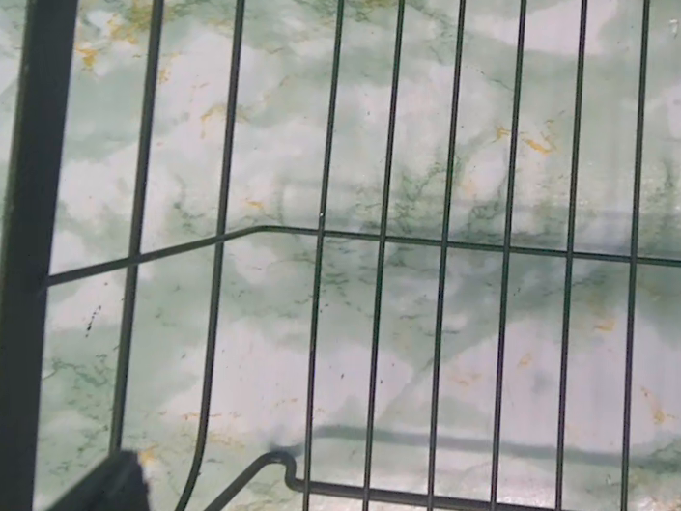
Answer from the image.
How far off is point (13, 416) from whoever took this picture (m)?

0.173m

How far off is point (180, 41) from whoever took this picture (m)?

0.307m

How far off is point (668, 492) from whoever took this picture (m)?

0.285m

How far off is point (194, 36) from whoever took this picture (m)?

0.305m

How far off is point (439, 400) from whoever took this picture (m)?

0.300m

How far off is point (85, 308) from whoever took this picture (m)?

0.330m

